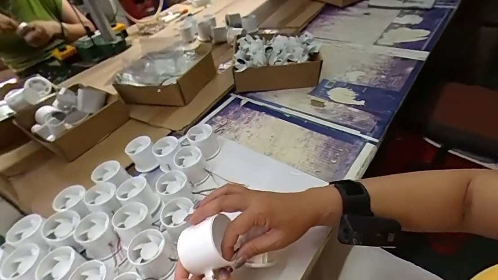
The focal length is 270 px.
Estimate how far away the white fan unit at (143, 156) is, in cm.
53.8
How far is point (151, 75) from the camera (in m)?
0.687
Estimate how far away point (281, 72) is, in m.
0.655
